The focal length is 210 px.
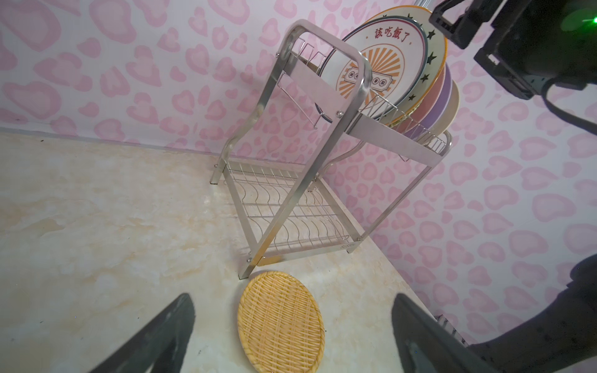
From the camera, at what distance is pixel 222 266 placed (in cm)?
42.3

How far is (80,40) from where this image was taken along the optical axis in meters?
0.392

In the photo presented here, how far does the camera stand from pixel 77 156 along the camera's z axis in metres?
0.430

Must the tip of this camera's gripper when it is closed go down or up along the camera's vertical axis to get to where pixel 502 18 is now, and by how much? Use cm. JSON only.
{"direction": "up", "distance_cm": 18.5}

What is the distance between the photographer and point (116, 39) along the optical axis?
1.367ft

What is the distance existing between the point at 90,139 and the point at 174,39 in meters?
0.293

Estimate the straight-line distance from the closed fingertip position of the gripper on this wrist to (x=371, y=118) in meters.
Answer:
0.251

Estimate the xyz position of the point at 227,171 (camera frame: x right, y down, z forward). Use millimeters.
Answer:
(-169, -35, 546)

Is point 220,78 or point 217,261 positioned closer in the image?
point 217,261

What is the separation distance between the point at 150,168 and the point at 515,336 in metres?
0.777

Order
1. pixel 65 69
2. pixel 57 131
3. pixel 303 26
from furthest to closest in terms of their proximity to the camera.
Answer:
1. pixel 57 131
2. pixel 65 69
3. pixel 303 26

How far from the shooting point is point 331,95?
0.939 ft

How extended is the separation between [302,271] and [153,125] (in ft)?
1.730

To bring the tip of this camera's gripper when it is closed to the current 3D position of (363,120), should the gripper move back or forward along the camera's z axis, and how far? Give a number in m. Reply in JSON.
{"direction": "forward", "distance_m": 0.179}

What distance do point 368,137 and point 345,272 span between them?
415 millimetres

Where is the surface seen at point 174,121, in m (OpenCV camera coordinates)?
(-0.323, -0.167, 0.576)

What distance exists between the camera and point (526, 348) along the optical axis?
32.4 cm

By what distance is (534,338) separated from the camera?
12.60 inches

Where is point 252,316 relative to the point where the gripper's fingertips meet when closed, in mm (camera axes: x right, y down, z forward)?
(-69, 168, 276)

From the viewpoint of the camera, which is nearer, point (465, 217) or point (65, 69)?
point (65, 69)

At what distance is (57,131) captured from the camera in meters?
0.459

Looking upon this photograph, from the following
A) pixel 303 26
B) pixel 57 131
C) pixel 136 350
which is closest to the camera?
pixel 136 350

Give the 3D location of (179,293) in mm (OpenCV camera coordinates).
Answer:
(-187, 168, 349)

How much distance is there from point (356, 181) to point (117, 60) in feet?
2.803

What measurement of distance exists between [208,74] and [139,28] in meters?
0.155

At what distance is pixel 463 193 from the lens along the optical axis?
2.191 feet

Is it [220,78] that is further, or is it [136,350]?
[220,78]
